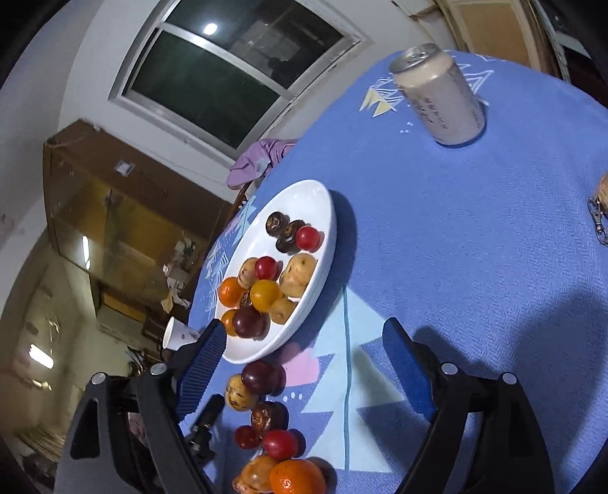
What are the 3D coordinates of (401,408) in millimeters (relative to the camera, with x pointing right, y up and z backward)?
(62, -97, -120)

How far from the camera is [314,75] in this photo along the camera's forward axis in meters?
1.04

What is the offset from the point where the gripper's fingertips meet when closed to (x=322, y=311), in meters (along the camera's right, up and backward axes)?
(0.015, -0.014, -0.093)

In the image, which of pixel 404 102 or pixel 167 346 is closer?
pixel 404 102

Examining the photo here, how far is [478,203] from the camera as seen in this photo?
0.450 feet

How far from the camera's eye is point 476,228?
133 millimetres

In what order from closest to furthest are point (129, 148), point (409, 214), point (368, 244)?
1. point (409, 214)
2. point (368, 244)
3. point (129, 148)

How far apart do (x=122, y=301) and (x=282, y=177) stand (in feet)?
14.06

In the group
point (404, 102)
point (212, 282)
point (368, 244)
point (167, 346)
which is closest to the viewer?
point (368, 244)

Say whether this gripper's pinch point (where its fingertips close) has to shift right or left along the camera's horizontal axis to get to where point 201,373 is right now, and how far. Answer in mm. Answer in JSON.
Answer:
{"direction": "left", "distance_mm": 44}

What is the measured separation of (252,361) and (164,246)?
4.809ft

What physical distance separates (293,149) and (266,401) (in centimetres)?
51.0

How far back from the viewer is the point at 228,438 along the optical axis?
238 mm

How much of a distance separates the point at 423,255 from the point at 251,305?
0.644ft

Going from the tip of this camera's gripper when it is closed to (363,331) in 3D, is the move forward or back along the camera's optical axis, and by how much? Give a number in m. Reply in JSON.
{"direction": "forward", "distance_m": 0.047}

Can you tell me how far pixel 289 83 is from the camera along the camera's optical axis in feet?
3.55

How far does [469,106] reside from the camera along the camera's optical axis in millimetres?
129

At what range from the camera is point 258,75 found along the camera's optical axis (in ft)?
3.34

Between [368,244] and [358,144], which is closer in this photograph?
[368,244]

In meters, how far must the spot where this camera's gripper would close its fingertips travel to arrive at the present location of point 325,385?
0.09

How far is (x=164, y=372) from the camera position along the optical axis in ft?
0.22

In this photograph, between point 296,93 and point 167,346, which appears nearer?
point 167,346

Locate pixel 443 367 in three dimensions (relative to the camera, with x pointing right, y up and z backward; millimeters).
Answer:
(52, -41, -71)

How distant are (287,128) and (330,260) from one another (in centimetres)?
124.4

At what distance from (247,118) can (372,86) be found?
1.19m

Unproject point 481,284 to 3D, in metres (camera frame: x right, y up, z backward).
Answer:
(0.111, -0.016, -0.116)

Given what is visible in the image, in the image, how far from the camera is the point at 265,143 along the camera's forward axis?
3.317ft
